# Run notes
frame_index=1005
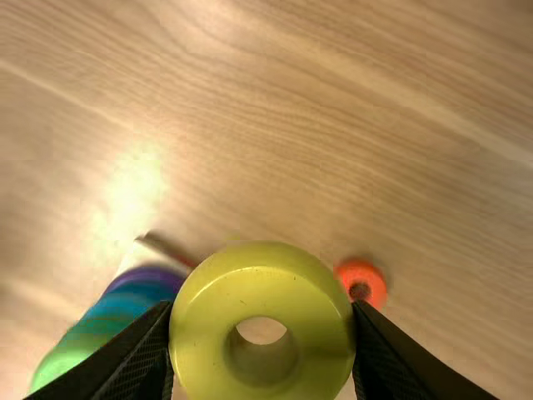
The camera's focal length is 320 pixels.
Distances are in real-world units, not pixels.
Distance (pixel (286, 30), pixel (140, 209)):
17.9 centimetres
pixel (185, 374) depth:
7.9 centimetres
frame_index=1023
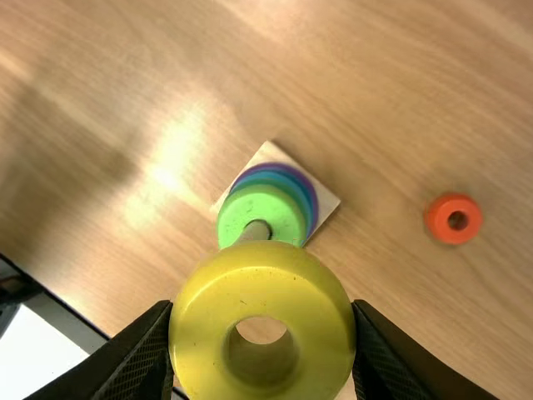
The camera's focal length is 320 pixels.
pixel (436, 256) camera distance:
29.5 centimetres
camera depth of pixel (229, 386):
7.6 centimetres
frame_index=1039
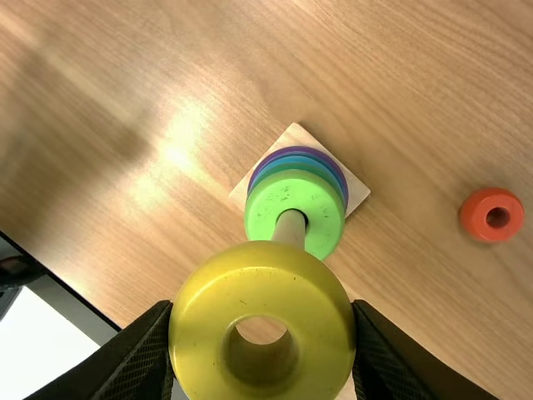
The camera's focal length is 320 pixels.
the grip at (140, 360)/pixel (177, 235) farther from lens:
pixel (177, 235)
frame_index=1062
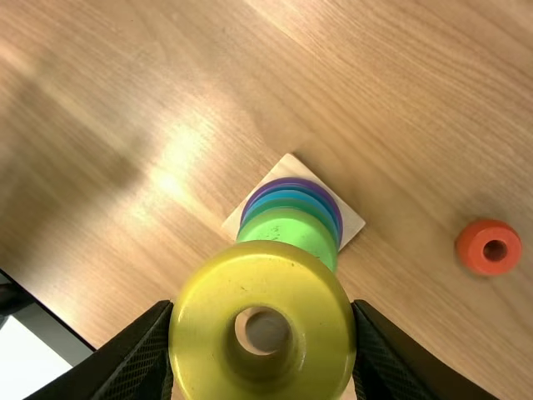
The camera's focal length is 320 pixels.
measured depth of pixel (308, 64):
26.0 centimetres
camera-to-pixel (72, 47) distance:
28.2 centimetres
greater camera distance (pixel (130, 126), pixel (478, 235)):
pixel (130, 126)
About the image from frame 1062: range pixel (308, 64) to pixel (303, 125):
4.8 centimetres
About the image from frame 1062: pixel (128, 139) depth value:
28.7 centimetres
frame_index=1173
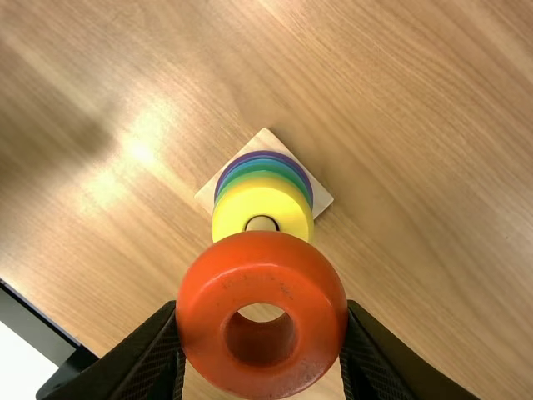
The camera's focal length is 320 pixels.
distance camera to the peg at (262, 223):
15.4 centimetres
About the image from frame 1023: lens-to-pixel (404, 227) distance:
29.4 centimetres
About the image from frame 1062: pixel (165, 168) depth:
28.6 centimetres
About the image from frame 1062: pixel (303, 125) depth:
26.7 centimetres
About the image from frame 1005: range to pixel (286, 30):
24.1 centimetres
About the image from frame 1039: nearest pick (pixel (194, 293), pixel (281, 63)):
pixel (194, 293)
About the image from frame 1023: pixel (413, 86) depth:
27.5 centimetres
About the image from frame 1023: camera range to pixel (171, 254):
32.5 centimetres
